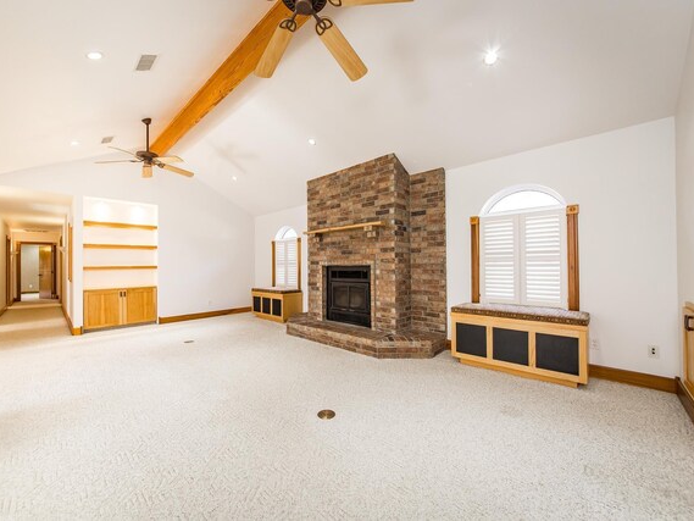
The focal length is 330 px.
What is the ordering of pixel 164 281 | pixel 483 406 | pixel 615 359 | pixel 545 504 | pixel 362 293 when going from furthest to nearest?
1. pixel 164 281
2. pixel 362 293
3. pixel 615 359
4. pixel 483 406
5. pixel 545 504

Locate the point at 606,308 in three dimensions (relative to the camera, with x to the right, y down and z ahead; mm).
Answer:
(2805, 513, 3554)

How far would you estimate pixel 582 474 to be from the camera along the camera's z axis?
1997mm

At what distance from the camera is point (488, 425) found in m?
2.60

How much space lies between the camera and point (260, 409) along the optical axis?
2.89 metres

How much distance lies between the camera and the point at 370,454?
2.21 metres

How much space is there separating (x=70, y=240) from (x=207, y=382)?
5804 millimetres

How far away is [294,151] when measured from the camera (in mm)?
5452

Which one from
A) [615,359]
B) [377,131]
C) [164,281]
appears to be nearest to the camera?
[615,359]

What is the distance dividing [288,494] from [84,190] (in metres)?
6.69

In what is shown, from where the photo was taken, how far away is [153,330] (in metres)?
6.38

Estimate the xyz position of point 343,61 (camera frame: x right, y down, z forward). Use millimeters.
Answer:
(-29, -1530, 2519)

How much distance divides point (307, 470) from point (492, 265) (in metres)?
3.44

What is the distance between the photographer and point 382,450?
225cm

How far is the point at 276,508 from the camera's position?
1.72 metres

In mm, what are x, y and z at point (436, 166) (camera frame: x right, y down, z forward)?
(1294, -1368, 4773)

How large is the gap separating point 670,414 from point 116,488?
4.12 m

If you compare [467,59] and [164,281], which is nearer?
[467,59]

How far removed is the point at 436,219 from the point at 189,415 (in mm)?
3893

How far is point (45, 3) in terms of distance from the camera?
1.91 m

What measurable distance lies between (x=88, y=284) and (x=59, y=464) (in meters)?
5.26

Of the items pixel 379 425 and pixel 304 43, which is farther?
pixel 304 43

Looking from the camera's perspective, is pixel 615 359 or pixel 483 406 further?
pixel 615 359
